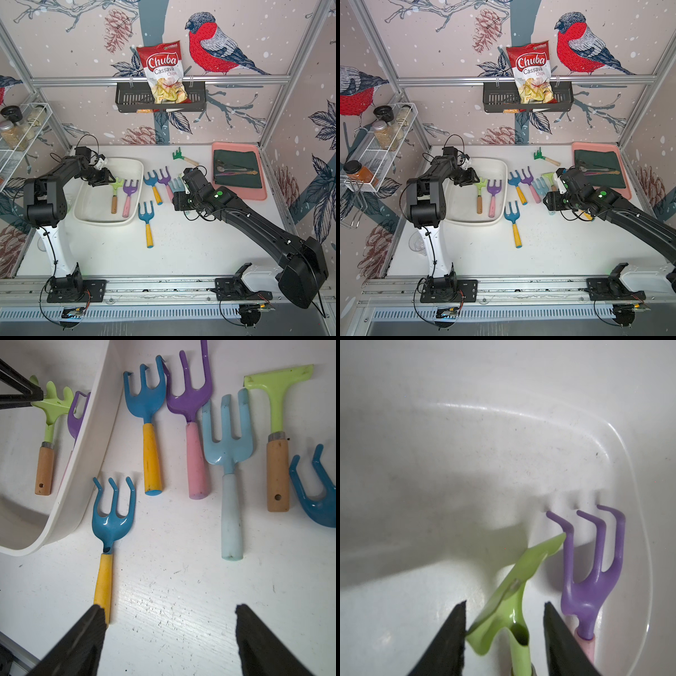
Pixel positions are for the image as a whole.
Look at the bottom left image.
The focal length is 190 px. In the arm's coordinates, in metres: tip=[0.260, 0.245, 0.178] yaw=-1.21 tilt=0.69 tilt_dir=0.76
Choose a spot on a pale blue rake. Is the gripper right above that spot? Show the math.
Pale blue rake: pixel (229, 456)
Where the gripper would land: (204, 568)
Error right in the image ≈ 0.038 m
Error up in the image ≈ 0.138 m
Image right, in the arm's axes = (cos(yaw), sin(yaw)) = (cos(-1.21), sin(-1.21)) = (0.353, -0.936)
Image up, in the arm's axes = (-sin(yaw), cos(yaw)) = (0.936, 0.353)
Move = error right × image right + error up × image up = 0.038 × (0.353, -0.936) + 0.138 × (0.936, 0.353) = (0.143, 0.013) m
Target = tip + move = (0.260, 0.245) + (0.143, 0.013) = (0.403, 0.258) m
Distance to move = √(0.143² + 0.013²) = 0.144 m
Lined up (within 0.02 m)? 0.144 ≥ 0.02, so no
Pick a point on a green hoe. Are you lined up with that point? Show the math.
Green hoe: pixel (278, 397)
Where the gripper would land: (204, 568)
Error right in the image ≈ 0.096 m
Error up in the image ≈ 0.195 m
Image right, in the arm's axes = (cos(yaw), sin(yaw)) = (cos(-1.21), sin(-1.21)) = (0.353, -0.936)
Image up, in the arm's axes = (-sin(yaw), cos(yaw)) = (0.936, 0.353)
Move = error right × image right + error up × image up = 0.096 × (0.353, -0.936) + 0.195 × (0.936, 0.353) = (0.216, -0.021) m
Target = tip + move = (0.260, 0.245) + (0.216, -0.021) = (0.476, 0.224) m
Distance to move = √(0.216² + (-0.021)²) = 0.217 m
Lined up (within 0.02 m)? 0.217 ≥ 0.02, so no
